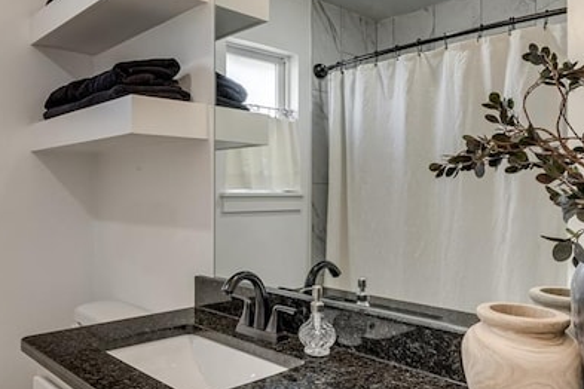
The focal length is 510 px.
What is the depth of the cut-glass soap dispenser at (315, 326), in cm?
119.2
